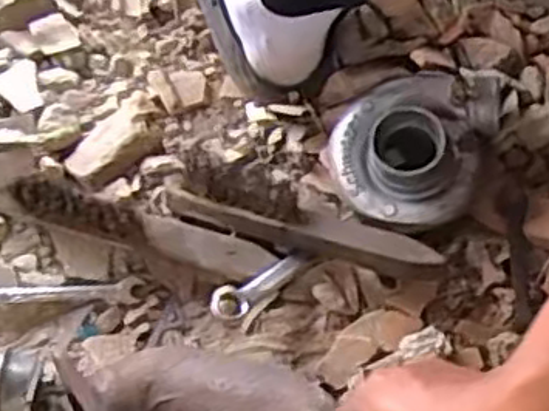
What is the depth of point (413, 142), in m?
0.736
